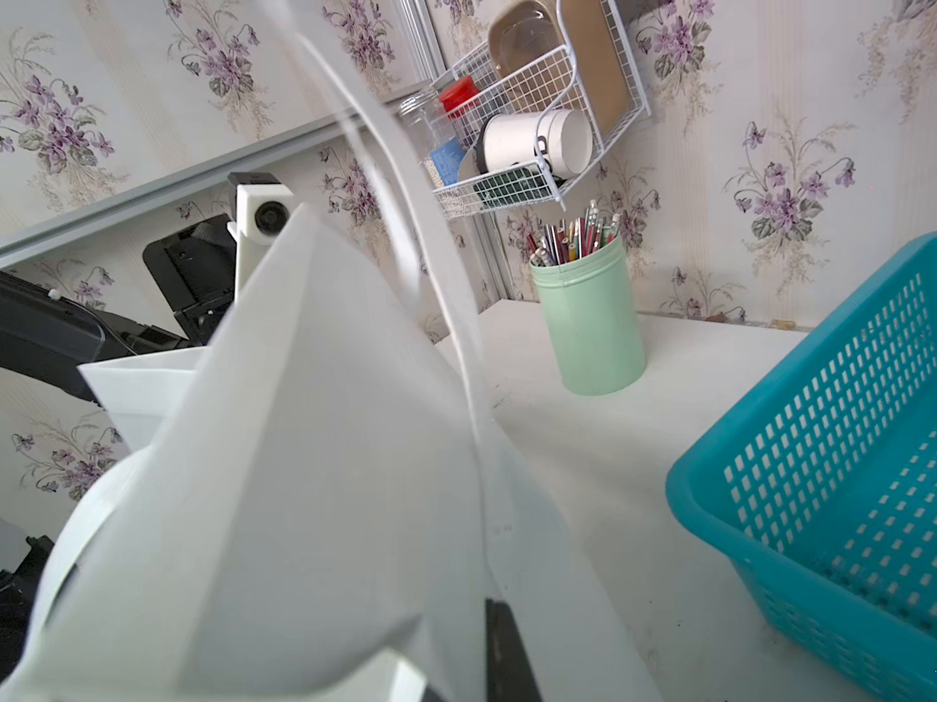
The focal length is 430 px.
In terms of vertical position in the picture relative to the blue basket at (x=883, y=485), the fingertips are further down.
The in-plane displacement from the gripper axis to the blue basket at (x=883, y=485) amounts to 28.5 cm to the right and 10.7 cm down.
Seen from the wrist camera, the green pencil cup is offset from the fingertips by 11.5 cm to the right.
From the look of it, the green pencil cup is 45.3 cm from the camera.
